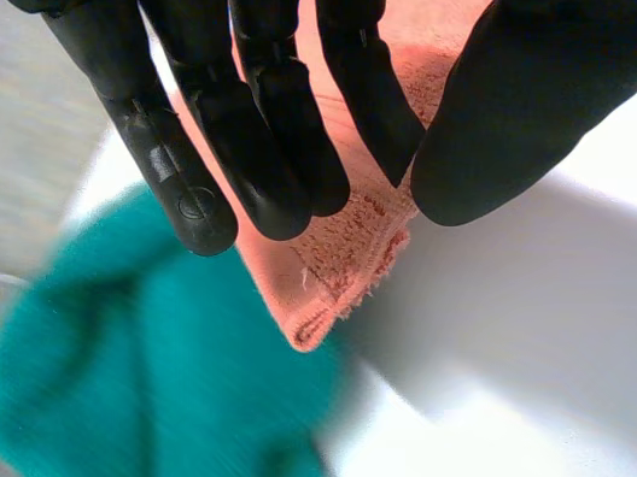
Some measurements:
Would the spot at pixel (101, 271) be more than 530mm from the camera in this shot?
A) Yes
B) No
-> B)
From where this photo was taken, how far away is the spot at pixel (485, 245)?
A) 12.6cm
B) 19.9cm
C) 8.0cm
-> B)
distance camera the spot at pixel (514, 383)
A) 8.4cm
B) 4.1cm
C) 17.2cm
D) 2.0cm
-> C)
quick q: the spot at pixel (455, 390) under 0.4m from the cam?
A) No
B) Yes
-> B)
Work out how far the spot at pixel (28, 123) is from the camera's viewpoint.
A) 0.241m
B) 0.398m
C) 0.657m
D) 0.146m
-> C)
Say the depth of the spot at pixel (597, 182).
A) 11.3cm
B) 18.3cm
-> B)
